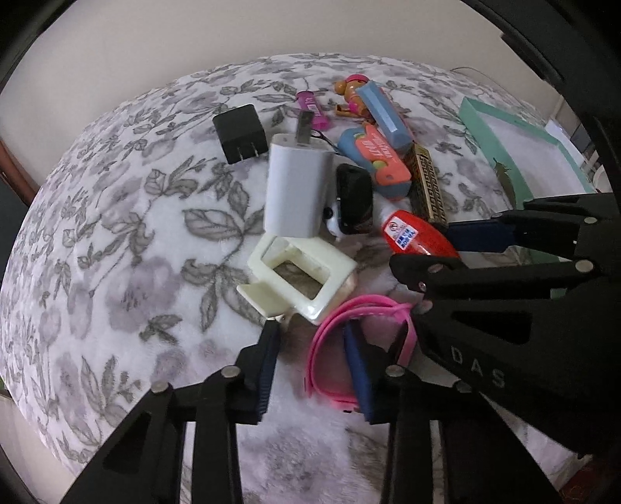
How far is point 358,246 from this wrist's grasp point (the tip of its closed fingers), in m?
0.059

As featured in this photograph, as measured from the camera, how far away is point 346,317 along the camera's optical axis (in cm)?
11.9

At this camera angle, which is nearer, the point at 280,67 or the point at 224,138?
the point at 224,138

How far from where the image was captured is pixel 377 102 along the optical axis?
152mm

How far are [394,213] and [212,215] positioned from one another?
126 mm

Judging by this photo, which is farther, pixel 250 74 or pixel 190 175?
pixel 250 74

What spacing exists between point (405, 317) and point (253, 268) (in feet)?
0.274

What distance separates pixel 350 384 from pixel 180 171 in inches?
8.75

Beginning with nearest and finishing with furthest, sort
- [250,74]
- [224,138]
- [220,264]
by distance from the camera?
1. [220,264]
2. [224,138]
3. [250,74]

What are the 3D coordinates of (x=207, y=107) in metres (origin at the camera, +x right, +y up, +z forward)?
(-0.136, 0.213, 0.246)

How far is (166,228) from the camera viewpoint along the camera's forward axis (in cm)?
16.2

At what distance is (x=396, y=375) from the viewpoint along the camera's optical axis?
0.074 meters

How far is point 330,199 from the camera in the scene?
0.362 ft

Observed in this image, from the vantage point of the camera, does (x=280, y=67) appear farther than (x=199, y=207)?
Yes

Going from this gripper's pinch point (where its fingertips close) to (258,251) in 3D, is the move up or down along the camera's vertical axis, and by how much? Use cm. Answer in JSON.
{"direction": "up", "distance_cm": 4.3}

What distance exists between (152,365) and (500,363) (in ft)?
0.556

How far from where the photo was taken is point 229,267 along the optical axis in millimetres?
145

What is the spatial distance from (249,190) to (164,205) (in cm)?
7.9

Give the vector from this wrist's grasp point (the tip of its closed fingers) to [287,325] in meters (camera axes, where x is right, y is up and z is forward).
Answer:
(-0.012, 0.004, -0.006)

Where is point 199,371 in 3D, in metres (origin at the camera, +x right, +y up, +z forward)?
(-0.063, -0.060, 0.118)

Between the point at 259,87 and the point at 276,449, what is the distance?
1.260ft

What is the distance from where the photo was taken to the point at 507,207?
15.7cm

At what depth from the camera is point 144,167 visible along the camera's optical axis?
0.202 metres

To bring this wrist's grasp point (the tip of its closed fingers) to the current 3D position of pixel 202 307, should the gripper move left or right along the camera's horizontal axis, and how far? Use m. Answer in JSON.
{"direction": "left", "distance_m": 0.065}

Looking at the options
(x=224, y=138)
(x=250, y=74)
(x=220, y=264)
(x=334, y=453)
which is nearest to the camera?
(x=334, y=453)

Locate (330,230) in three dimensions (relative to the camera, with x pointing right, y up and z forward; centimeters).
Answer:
(1.0, 1.8, 11.6)

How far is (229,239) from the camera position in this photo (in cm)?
15.4
